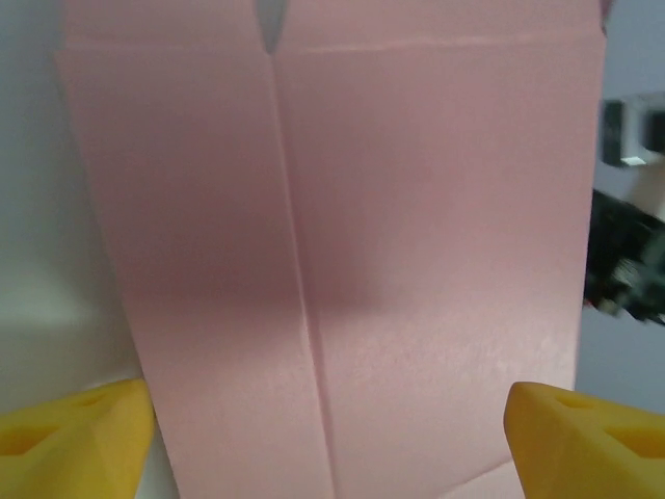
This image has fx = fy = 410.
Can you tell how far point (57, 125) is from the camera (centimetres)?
approximately 8.9 cm
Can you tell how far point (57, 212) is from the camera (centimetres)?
approximately 9.1 cm
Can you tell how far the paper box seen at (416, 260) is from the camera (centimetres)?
approximately 11.7 cm
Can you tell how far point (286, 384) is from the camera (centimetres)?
approximately 10.8 cm
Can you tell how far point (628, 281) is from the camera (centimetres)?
approximately 23.6 cm
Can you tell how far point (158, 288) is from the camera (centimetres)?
approximately 8.9 cm
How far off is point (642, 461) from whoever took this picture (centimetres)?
approximately 6.0 cm
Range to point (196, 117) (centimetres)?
approximately 8.4 cm
